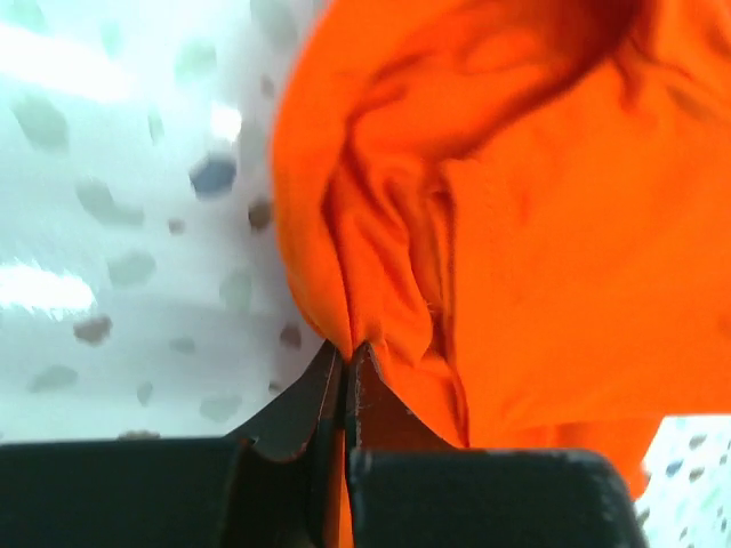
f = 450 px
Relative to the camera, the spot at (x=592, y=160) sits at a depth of 0.187 metres.
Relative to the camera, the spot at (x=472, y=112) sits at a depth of 0.174 metres.
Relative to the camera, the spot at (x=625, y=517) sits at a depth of 0.031 metres.
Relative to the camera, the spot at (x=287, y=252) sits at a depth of 0.157 metres.
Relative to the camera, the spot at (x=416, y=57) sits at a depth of 0.166 metres.
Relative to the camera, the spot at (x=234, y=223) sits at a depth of 0.154 metres.
